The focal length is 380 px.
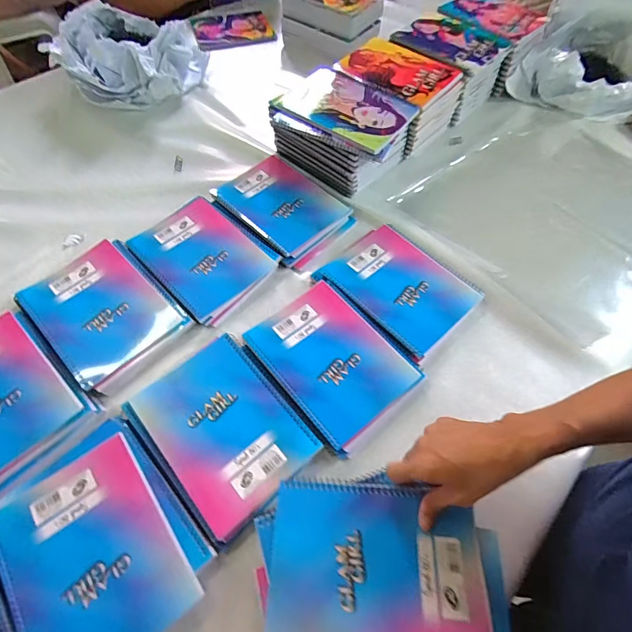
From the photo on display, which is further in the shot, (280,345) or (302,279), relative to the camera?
(302,279)

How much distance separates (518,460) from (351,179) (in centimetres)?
50.7

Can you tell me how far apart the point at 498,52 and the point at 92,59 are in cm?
81.5

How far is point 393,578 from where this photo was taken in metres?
0.354

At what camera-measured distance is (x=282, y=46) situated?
39.18 inches

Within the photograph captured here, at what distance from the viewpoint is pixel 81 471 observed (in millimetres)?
423

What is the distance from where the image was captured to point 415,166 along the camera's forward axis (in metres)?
0.755

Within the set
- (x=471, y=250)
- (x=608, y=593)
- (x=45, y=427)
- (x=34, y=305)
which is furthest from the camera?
(x=471, y=250)

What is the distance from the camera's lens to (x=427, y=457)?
1.150ft

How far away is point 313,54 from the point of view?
984 mm

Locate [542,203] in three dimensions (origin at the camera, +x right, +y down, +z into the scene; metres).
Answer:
(0.440, -0.219, 0.736)

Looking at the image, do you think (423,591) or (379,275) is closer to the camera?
(423,591)

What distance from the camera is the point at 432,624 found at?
1.093 ft

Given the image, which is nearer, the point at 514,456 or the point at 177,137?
the point at 514,456

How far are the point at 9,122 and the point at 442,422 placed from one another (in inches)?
44.50

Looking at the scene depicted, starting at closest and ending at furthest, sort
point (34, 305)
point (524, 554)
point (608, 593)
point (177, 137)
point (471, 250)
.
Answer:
point (608, 593), point (524, 554), point (34, 305), point (471, 250), point (177, 137)

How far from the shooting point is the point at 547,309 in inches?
23.05

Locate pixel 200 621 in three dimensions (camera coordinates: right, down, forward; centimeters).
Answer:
(-11.4, 30.1, 37.2)

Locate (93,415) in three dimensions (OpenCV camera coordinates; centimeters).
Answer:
(-27.4, 12.3, 46.6)

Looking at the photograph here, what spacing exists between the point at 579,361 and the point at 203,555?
54.8cm

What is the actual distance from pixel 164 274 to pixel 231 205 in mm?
167

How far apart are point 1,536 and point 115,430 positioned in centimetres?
13.8

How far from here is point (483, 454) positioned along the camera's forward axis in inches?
13.02
